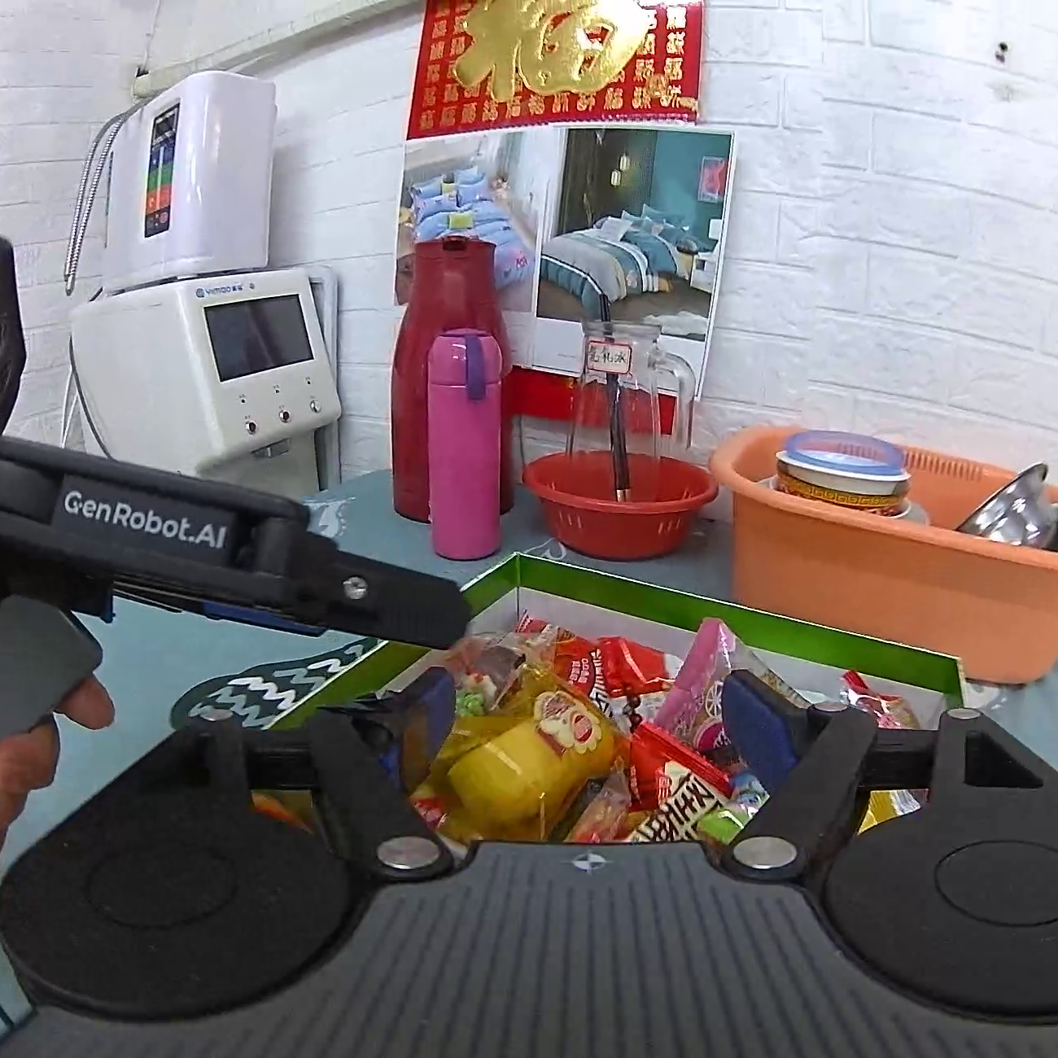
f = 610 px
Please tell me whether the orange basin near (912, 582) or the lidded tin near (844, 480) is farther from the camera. lidded tin
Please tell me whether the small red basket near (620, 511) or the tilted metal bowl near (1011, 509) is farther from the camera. small red basket
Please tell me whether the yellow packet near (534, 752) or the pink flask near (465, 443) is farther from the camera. pink flask
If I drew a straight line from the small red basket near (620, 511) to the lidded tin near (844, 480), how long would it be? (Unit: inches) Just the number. 7
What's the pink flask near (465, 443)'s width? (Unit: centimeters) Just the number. 6
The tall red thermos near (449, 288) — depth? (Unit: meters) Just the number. 0.52
